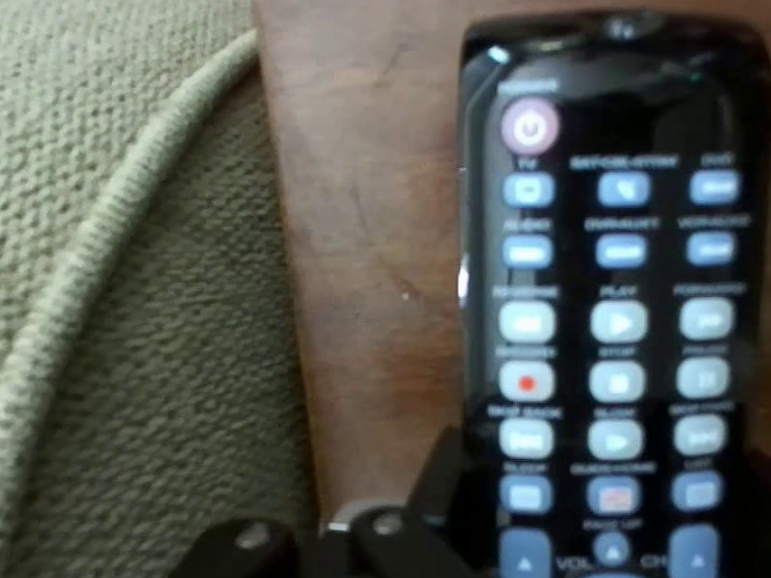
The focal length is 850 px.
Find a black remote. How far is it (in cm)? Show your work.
Position in the image: (618, 99)
Edges: (465, 338), (756, 338)
Apparent size = 756 − 465 = 291 px
Physical size ≈ 4.7 cm
Depth = focal length × physical size ÷ apparent size = 850 × 4.7 ÷ 291 = 13.7 cm
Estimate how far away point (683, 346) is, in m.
0.134
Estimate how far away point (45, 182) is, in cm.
15.9
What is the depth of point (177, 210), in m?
0.183
